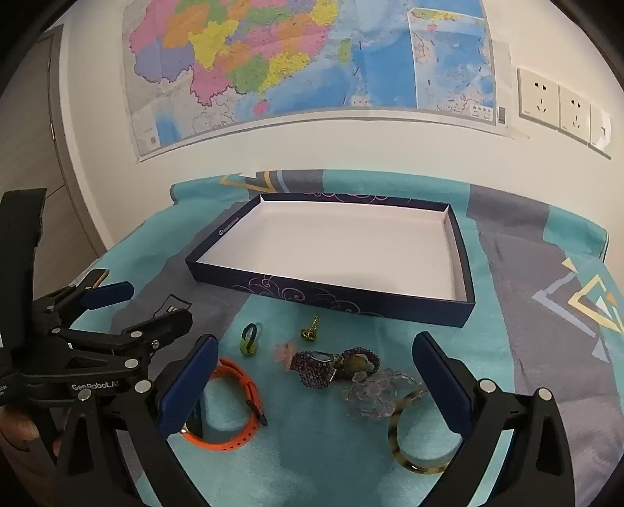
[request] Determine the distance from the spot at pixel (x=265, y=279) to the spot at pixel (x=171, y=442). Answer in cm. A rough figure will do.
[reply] ~17 cm
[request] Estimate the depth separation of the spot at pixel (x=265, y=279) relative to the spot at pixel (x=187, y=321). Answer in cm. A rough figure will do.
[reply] ~7 cm
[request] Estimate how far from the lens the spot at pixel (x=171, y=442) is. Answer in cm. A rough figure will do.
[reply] ~12 cm
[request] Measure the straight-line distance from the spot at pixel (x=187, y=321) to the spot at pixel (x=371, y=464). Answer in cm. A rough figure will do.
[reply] ~15 cm
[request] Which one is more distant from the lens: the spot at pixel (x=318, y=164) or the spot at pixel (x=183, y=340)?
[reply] the spot at pixel (x=318, y=164)
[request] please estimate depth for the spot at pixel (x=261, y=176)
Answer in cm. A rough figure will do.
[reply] ~44 cm
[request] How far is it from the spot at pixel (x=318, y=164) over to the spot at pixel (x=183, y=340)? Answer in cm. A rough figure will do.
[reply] ~36 cm
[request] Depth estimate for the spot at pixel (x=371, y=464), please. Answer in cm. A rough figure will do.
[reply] ~11 cm
